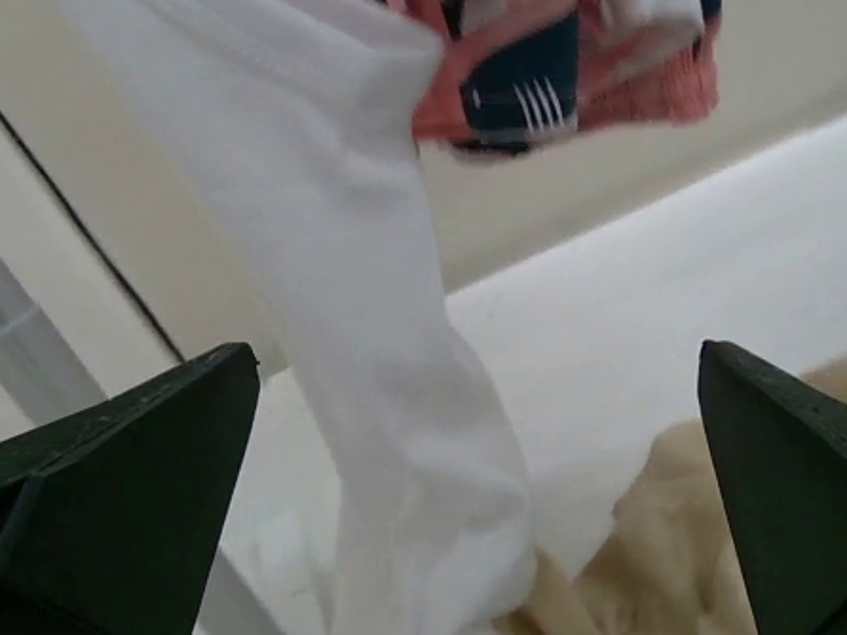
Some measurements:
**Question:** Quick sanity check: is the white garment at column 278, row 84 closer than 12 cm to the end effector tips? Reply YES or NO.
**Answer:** YES

